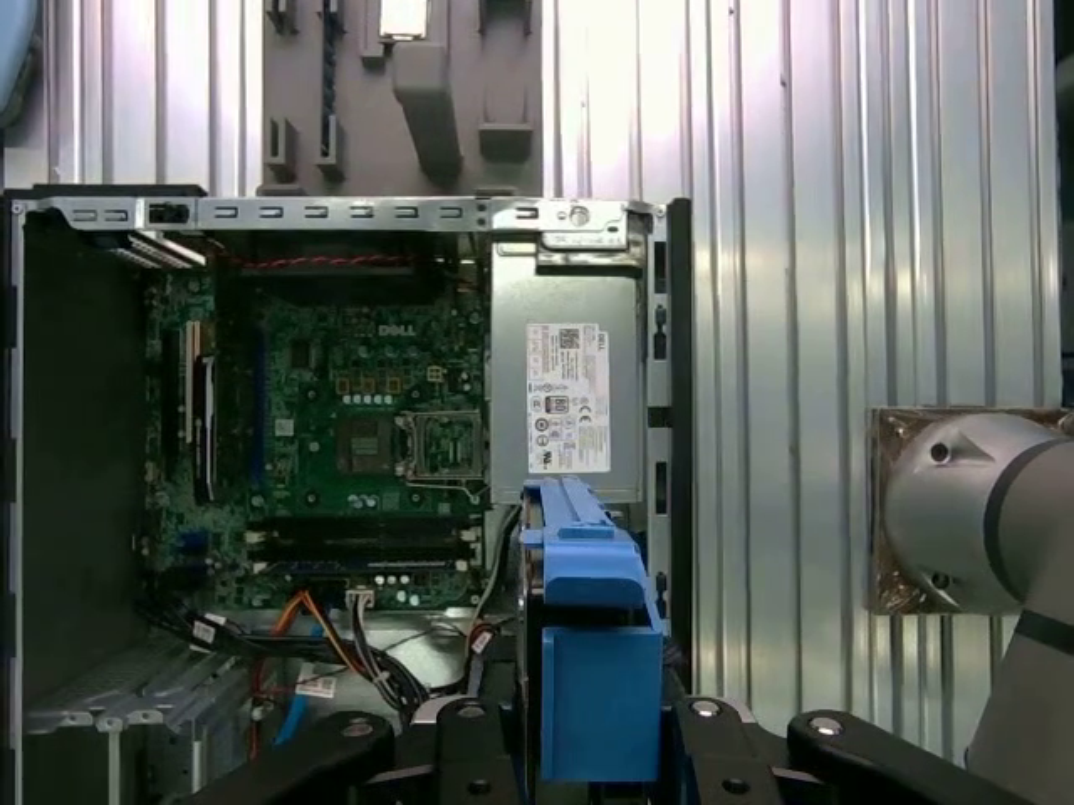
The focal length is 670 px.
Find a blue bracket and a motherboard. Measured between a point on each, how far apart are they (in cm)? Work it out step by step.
Blue bracket: pixel (601, 671), depth ≈ 11.5 cm
Motherboard: pixel (314, 445), depth ≈ 47.8 cm
Gap across the image ≈ 17.0 cm
Depth gap = 47.8 − 11.5 = 36.3 cm
Distance = √(gap across the image² + depth gap²) = √(17.0² + 36.3²) = 40.1 cm
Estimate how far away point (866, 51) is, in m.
0.522
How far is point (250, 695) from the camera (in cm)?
42.1
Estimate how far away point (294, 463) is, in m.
0.480
